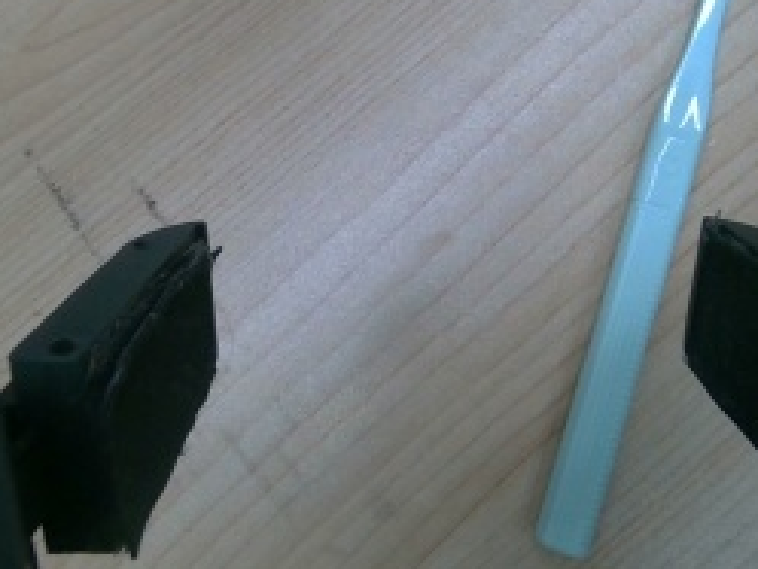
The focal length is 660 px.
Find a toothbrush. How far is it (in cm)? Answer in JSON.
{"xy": [640, 290], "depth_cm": 15.9}
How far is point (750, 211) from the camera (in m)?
0.161
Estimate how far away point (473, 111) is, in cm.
17.4
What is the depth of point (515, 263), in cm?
16.8
